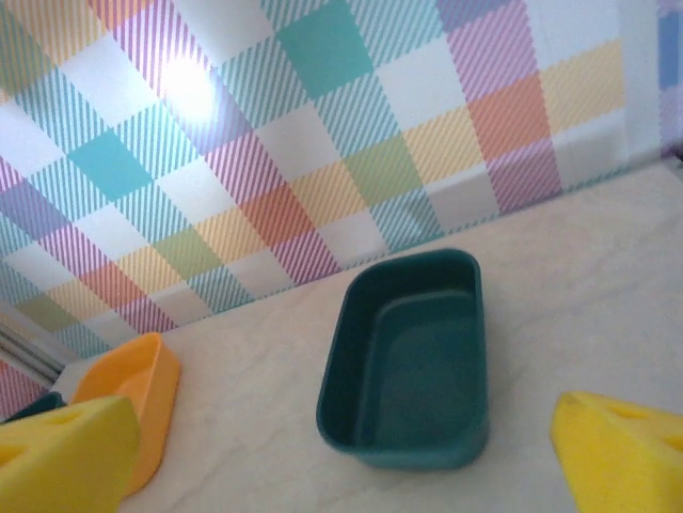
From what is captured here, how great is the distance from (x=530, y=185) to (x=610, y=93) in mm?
142

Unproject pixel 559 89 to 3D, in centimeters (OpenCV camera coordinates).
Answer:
(27.4, -20.7, 51.0)

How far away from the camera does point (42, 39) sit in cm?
50.2

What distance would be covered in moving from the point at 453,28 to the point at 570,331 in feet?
1.169

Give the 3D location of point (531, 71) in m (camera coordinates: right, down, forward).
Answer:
(0.235, -0.224, 0.499)

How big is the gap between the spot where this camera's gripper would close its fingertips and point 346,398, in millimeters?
380

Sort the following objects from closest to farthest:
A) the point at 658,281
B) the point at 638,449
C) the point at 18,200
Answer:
the point at 638,449, the point at 658,281, the point at 18,200

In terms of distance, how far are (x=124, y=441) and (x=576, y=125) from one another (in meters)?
0.608

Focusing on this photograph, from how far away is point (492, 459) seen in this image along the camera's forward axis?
369 mm

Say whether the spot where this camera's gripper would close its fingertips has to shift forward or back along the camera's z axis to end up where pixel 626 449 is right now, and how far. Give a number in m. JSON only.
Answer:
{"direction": "back", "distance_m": 0.023}

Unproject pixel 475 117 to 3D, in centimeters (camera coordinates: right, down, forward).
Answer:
(17.8, -18.0, 53.5)

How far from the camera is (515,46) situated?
1.589 feet

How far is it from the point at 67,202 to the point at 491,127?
634 millimetres

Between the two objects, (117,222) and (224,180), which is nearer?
(224,180)

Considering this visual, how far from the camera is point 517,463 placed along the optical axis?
35.9 cm

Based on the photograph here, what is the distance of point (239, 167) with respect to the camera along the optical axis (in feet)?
1.953

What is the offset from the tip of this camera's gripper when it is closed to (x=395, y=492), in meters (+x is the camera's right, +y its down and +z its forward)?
(0.053, 0.182, 0.294)

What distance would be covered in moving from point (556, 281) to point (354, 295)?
0.233 meters

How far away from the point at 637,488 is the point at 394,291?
0.481 meters

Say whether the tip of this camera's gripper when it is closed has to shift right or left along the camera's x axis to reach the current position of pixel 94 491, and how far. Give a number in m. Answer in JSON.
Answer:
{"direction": "left", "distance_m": 0.047}

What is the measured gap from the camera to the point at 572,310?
0.437 meters

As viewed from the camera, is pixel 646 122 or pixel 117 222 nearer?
pixel 646 122

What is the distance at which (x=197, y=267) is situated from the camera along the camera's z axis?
715mm

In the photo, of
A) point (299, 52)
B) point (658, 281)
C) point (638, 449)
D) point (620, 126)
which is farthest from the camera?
point (620, 126)

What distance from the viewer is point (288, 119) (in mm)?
548

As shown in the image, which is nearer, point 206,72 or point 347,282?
point 206,72

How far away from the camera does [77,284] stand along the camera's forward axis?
29.82 inches
